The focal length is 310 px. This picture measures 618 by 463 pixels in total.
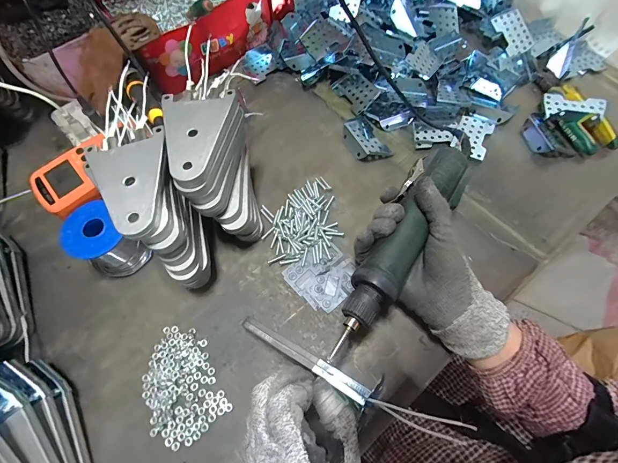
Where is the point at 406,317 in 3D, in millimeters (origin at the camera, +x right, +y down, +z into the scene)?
(101, 90, 321)

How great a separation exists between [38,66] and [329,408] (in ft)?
1.679

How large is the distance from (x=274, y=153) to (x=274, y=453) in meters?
0.331

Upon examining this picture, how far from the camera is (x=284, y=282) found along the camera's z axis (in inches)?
13.42

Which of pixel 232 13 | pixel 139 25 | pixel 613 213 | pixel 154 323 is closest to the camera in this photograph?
pixel 154 323

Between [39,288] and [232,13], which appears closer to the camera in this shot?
[39,288]

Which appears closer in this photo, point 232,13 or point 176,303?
point 176,303

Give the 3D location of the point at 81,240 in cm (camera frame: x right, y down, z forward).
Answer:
(-22.0, 0.9, 29.9)

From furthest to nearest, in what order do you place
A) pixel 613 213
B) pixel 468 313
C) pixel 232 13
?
pixel 613 213 → pixel 232 13 → pixel 468 313

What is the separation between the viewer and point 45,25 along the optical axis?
0.430 metres

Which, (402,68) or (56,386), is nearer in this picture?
(56,386)

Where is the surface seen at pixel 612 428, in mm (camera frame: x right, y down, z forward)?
(266, 173, 271)

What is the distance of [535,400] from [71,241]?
45.5 cm

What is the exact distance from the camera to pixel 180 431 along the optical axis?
0.279 m

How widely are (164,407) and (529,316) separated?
46.04 inches

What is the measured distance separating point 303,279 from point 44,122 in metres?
0.444

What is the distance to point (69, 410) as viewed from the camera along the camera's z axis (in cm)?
27.5

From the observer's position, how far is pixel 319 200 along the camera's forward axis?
14.95 inches

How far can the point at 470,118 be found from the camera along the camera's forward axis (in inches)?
16.75

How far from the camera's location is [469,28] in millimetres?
518

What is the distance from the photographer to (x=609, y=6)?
482mm

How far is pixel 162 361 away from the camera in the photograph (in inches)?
12.01

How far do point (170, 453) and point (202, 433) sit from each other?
30 mm
